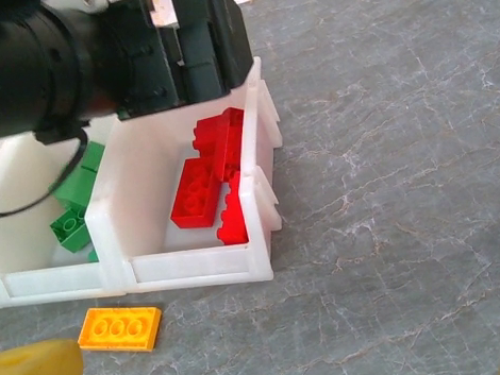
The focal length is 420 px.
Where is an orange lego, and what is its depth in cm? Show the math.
Pixel: (128, 329)
Opposite edges: (119, 308), (119, 350)
Span in the image = 350 - 308 = 42 px
Actual span ~ 3.3 cm
Depth = focal length * actual span / span in the image = 420 * 3.3 / 42 = 33.0 cm
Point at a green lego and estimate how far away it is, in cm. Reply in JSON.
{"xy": [70, 229], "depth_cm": 37.7}
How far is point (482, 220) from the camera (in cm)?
30.6
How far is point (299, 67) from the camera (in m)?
0.452
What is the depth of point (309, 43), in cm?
47.0
